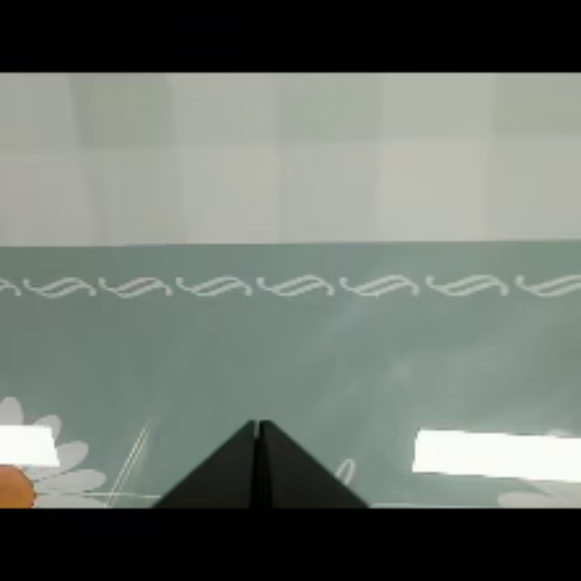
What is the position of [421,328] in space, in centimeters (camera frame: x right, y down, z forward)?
(7.8, 0.2, 27.4)

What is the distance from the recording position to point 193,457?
1.051ft

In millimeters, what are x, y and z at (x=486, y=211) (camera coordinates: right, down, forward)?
(98, -47, 250)

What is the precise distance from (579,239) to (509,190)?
38 millimetres

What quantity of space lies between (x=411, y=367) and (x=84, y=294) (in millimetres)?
160

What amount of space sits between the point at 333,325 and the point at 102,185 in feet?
0.400

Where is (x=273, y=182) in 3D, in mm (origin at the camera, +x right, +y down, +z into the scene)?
(9, -60, 253)

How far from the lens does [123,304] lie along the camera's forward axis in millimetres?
284

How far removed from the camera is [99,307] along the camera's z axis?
0.286 meters

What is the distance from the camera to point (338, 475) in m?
0.316

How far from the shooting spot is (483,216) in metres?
0.251

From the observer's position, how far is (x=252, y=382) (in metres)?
0.296

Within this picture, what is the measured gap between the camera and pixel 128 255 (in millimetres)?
273

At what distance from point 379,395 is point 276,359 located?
54mm

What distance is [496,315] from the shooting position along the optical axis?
0.882 ft

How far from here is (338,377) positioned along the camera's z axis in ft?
0.950

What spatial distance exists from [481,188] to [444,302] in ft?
0.171

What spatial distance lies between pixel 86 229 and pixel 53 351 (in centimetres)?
6.9
